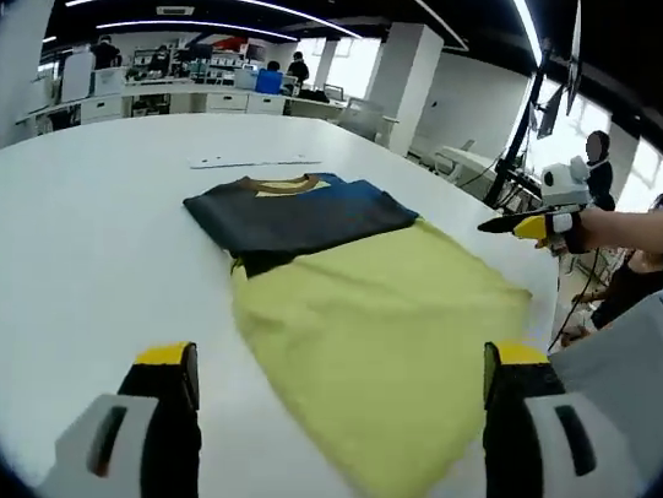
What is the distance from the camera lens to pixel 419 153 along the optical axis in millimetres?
4623

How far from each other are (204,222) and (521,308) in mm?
439

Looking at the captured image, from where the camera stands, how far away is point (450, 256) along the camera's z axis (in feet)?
1.180

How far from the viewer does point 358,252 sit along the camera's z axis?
1.018ft

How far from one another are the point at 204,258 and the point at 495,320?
1.108 ft

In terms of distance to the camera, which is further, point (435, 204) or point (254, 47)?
point (254, 47)

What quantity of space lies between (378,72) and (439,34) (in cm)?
144.0

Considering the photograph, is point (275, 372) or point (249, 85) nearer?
point (275, 372)

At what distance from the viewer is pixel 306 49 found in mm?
5482

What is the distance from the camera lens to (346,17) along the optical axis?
11.945 feet

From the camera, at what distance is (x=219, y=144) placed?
0.536m

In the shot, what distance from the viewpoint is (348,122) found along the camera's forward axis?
2.734 m

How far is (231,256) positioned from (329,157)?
46.2 cm

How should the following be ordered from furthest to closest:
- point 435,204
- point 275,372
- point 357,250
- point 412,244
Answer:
point 435,204
point 412,244
point 357,250
point 275,372

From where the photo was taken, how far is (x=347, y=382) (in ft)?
0.566

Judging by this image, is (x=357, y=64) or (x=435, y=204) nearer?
(x=435, y=204)

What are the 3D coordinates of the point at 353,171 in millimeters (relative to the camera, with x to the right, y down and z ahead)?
(51, -180, 579)

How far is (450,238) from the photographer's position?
1.308ft

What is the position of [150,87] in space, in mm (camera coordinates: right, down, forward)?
(-1845, -1571, 1720)

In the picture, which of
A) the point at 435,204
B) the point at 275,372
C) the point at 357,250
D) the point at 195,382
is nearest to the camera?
the point at 195,382

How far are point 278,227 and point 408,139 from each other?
185.03 inches

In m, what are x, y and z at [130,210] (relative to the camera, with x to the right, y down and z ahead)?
(-0.266, -0.046, 0.262)

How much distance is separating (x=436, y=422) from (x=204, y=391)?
0.551 feet
